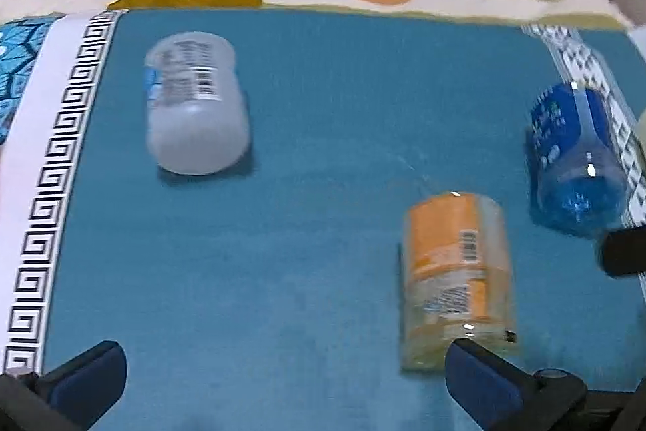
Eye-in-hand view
In pixel coordinates, is x of the blue cup at [570, 162] minus x of the orange-labelled cup at [455, 276] positive or negative?
=> Positive
If detections are sorted by top-left-origin y in ascending order, which comes first, the orange-labelled cup at [455, 276] or the frosted white cup at [196, 116]?
=> The frosted white cup
On a mirror-reversed display of this view, which side of the frosted white cup at [196, 116] would the orange-labelled cup at [455, 276] show up on, left or right?
=> Left
If this photo were flipped left to right, would the frosted white cup at [196, 116] appear to the right or left of the blue cup at [570, 162]?
=> Right
